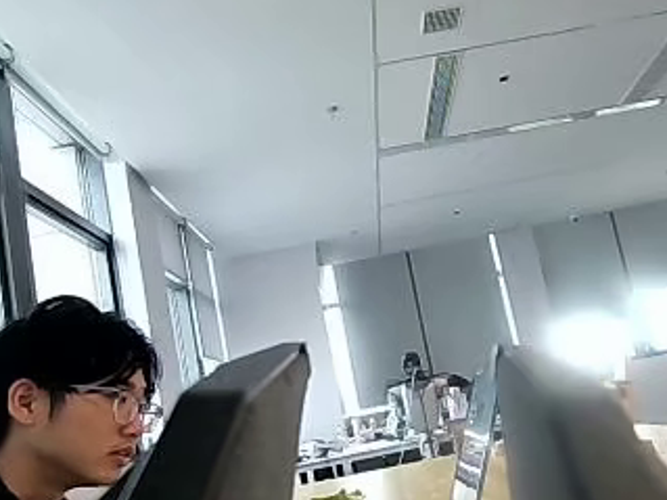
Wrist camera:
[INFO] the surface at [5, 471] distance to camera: 83.9 centimeters
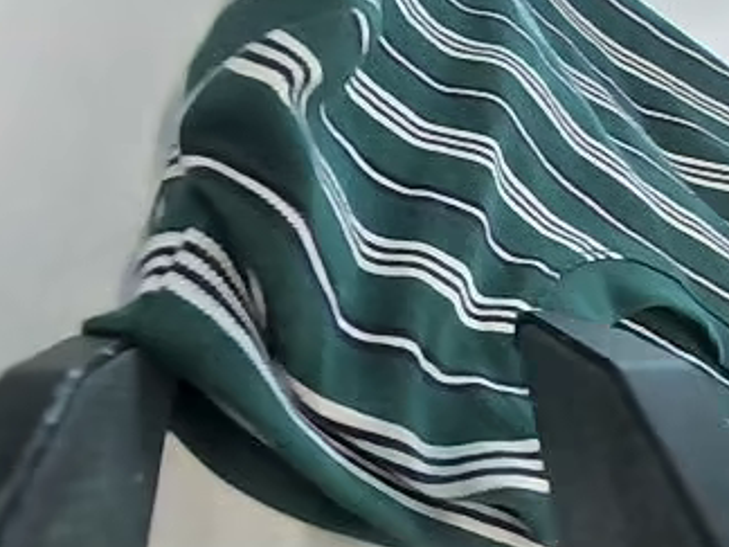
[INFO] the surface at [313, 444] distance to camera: 10.8 centimeters
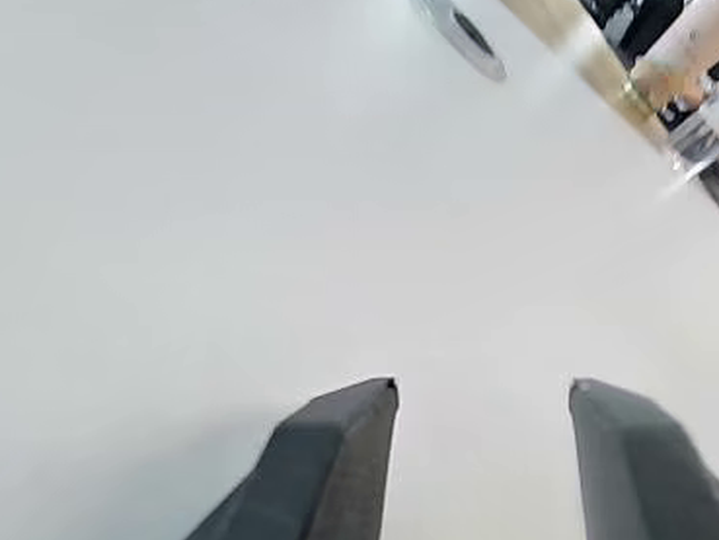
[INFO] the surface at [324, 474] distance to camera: 6.8 centimeters
